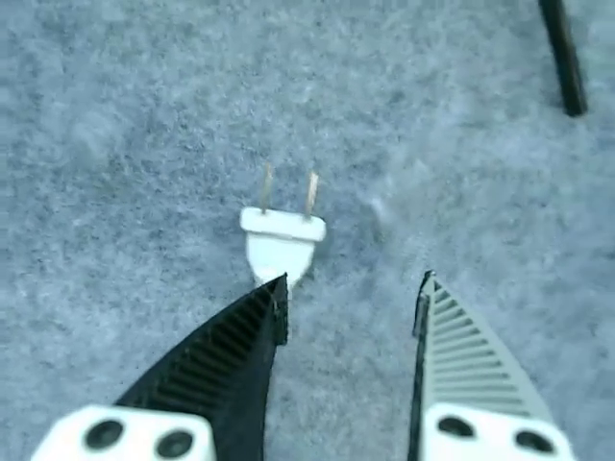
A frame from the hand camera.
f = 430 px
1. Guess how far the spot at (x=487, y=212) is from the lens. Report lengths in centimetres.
~13.1 centimetres
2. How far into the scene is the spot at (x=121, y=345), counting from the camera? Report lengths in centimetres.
~14.6 centimetres
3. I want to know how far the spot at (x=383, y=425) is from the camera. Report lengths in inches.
~5.7 inches
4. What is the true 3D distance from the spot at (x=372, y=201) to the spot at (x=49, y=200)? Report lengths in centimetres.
~10.2 centimetres
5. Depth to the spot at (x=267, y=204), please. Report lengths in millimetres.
~134 millimetres
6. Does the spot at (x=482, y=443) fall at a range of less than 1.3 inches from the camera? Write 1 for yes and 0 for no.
0
